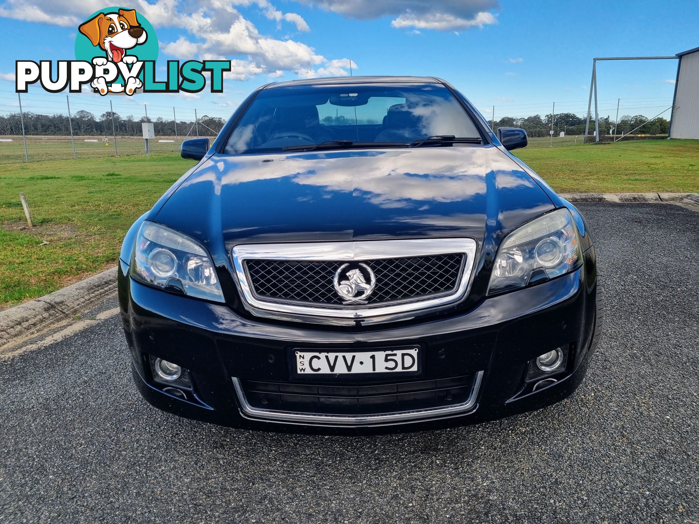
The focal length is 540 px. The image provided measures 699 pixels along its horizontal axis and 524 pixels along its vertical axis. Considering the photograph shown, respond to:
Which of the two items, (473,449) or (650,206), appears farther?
(650,206)

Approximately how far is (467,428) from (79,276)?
367 centimetres

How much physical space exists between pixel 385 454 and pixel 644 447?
95cm

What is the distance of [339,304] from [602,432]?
3.93ft

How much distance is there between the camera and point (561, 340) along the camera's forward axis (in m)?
1.86

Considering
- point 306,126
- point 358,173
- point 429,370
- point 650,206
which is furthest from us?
point 650,206

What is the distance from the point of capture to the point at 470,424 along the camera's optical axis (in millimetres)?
1850

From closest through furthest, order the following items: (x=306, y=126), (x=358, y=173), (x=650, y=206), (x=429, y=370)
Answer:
(x=429, y=370), (x=358, y=173), (x=306, y=126), (x=650, y=206)

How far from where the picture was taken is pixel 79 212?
805 centimetres

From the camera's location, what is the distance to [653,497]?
68.0 inches

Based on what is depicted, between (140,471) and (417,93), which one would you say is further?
(417,93)

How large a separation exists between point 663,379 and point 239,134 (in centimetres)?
252

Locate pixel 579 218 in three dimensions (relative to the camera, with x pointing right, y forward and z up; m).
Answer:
(0.98, 2.31, 0.18)

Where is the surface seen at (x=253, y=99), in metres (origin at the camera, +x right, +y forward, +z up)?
(-0.61, 3.44, 1.03)

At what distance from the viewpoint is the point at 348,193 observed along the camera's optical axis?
82.4 inches

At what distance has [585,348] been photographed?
1.97 metres

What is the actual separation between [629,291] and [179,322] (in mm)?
3337

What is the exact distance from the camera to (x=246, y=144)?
2.98m

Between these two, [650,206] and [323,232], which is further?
[650,206]

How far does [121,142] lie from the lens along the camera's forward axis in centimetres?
3656

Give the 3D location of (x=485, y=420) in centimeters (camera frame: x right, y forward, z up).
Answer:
(46, 186, -54)

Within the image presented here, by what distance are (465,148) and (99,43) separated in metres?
23.2

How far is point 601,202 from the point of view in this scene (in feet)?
26.8
